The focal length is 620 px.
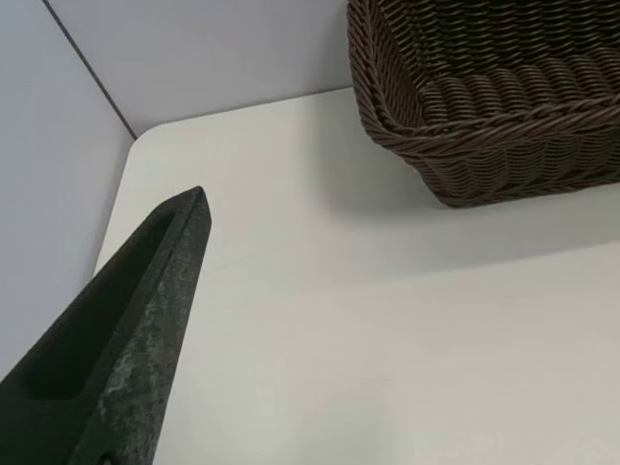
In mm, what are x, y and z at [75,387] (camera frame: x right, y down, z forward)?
(-28, 19, 79)

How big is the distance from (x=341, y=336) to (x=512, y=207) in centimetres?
14.4

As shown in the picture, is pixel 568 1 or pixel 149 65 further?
pixel 149 65

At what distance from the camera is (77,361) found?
0.272 feet

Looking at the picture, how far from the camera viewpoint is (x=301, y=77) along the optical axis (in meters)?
0.530

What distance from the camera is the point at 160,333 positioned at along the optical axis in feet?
0.315

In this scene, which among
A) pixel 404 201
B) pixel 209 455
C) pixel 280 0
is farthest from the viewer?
pixel 280 0

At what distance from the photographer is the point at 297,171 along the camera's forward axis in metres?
0.484

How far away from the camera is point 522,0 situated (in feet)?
1.459

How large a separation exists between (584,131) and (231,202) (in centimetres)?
26.7

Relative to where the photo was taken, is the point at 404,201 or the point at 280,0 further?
the point at 280,0

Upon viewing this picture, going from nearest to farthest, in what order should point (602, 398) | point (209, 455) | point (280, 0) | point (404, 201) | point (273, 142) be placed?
point (602, 398) → point (209, 455) → point (404, 201) → point (280, 0) → point (273, 142)

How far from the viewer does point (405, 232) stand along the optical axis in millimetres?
418

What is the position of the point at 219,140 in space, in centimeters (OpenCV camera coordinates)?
(-7.4, -7.9, 53.7)

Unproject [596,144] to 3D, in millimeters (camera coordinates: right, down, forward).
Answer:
(169, -52, 345)

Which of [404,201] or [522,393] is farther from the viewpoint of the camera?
[404,201]

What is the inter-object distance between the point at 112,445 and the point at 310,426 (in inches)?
11.30

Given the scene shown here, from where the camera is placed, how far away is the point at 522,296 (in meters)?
0.362

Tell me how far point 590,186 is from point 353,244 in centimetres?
16.5

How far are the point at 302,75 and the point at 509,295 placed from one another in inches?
10.60

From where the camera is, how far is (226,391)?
0.382 metres

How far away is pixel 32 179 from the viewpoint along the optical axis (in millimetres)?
439

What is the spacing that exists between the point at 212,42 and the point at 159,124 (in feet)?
0.341
